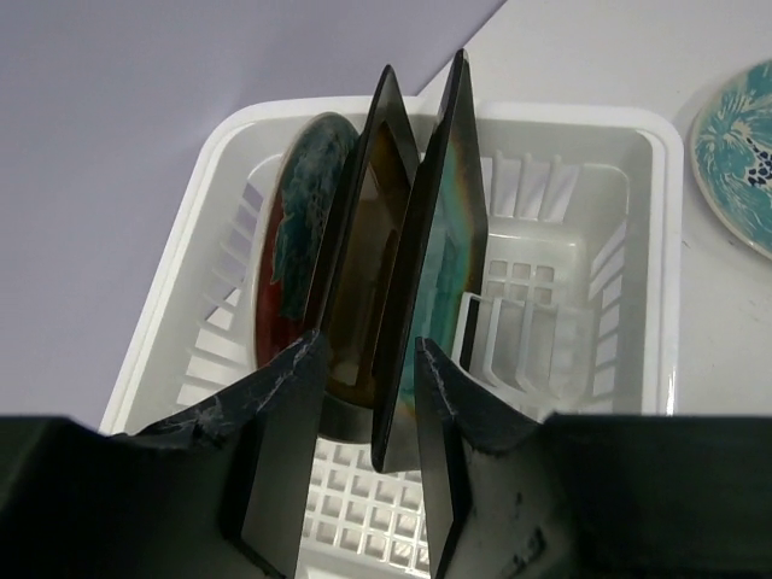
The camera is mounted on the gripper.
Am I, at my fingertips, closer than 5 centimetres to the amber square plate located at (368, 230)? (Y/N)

N

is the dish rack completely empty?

no, it has dishes in it

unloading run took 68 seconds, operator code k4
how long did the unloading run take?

68 seconds

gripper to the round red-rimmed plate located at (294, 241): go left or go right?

left

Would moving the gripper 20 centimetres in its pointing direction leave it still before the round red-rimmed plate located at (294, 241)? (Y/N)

N

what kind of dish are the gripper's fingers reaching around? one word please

plate

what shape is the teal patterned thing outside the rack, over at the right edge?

it looks round, though part of it is cut off.

